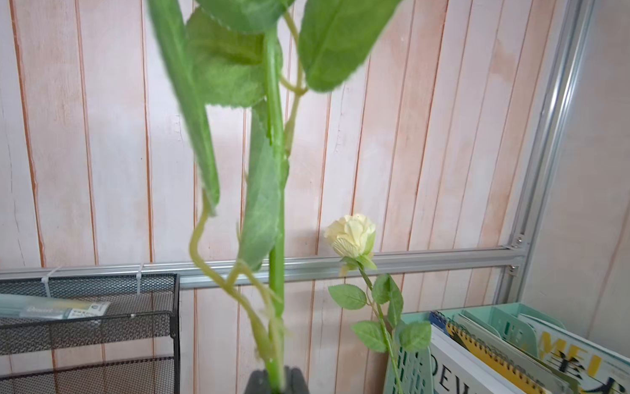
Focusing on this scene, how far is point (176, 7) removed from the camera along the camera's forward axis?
0.064 m

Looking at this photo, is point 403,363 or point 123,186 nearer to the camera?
point 123,186

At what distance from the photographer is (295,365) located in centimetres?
51.8

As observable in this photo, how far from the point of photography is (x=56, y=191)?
0.331m

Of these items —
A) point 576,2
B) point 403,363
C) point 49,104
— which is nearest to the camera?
point 49,104

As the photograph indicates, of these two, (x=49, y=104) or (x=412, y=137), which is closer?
(x=49, y=104)

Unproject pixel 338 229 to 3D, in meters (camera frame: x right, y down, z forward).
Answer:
(0.028, 0.043, 0.399)

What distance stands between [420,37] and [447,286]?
462mm

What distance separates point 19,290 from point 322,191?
0.428 metres

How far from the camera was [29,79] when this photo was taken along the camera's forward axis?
0.307 metres

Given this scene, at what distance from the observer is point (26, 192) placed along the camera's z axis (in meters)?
0.317

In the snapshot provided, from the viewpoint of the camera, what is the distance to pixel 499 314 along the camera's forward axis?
0.626 m

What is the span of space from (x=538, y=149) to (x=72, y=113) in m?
0.832

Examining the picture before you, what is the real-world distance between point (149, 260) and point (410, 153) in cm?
47.9

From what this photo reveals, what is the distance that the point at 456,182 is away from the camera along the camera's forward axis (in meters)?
0.613

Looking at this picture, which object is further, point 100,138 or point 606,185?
point 606,185

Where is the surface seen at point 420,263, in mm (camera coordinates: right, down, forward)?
(200, 125, 584)

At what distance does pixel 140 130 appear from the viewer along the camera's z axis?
36.6 cm

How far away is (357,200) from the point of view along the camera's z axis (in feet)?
1.741

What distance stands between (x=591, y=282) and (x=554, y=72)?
1.262 ft

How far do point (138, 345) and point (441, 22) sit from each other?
70.1cm

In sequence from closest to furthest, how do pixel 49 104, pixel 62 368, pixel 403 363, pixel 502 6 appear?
pixel 49 104, pixel 62 368, pixel 403 363, pixel 502 6

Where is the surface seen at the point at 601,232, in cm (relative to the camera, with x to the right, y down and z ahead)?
(51.7, 6.3, 59.7)
